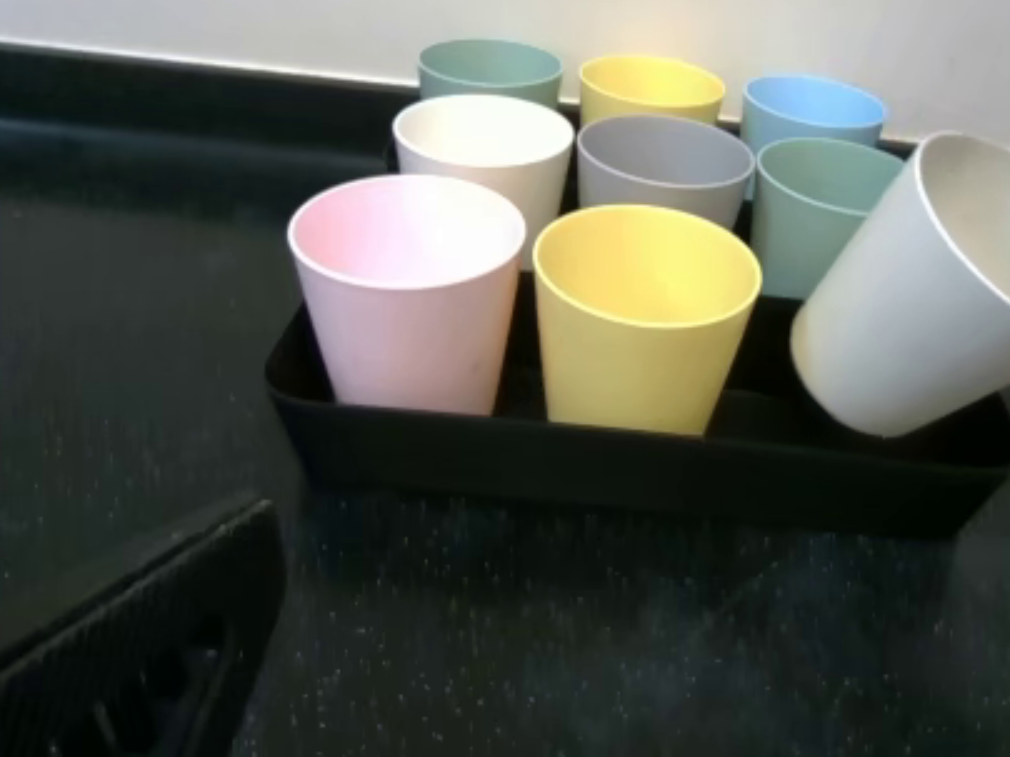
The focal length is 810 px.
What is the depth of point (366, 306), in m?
0.246
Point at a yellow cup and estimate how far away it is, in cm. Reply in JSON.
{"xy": [646, 271], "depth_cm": 31.1}
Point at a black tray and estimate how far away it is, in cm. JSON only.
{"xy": [778, 468], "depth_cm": 27.9}
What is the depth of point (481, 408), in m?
0.295
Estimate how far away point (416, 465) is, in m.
0.281
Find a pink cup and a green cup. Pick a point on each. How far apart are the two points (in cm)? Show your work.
Pink cup: pixel (406, 243), depth ~ 29.9 cm
Green cup: pixel (468, 66), depth ~ 44.4 cm
Gap across the image ~ 10.9 cm
Depth gap = 44.4 - 29.9 = 14.5 cm
Total distance = sqrt(gap across the image**2 + depth gap**2) = sqrt(10.9**2 + 14.5**2) = 18.1 cm
